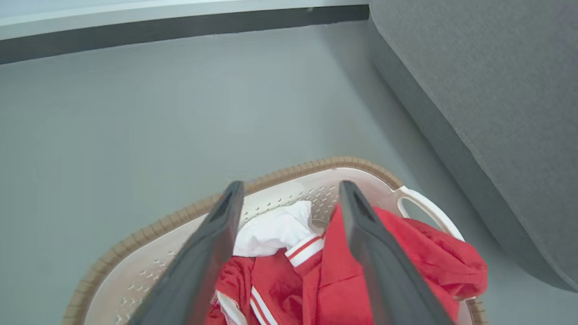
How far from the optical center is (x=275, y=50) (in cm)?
48.7

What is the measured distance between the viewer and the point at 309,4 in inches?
19.45

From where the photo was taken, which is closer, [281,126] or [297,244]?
[297,244]

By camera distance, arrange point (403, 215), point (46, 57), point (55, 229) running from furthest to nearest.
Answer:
point (46, 57), point (55, 229), point (403, 215)

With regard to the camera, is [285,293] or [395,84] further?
[395,84]

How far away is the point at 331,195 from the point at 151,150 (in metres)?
0.256

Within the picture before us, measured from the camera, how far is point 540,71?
248 millimetres

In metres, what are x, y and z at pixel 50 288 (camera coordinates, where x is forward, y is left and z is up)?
(0.248, 0.264, -0.138)

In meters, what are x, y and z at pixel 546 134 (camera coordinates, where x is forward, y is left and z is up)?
(0.253, -0.281, 0.032)

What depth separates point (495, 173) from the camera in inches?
12.23

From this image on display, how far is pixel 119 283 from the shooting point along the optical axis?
6.74 inches

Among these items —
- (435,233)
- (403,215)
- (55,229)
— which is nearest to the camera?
(435,233)

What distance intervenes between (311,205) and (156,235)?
0.159 meters

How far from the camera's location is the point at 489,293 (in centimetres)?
35.9

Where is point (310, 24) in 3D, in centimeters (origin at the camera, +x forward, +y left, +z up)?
(54.3, -4.8, 29.8)

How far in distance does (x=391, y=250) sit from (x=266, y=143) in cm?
32.8

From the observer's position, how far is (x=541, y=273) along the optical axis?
29.7cm

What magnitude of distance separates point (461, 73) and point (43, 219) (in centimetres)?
55.0

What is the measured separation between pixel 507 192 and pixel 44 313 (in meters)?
0.564

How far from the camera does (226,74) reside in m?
0.433

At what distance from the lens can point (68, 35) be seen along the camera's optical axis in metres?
0.371

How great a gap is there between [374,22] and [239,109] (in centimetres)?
27.4
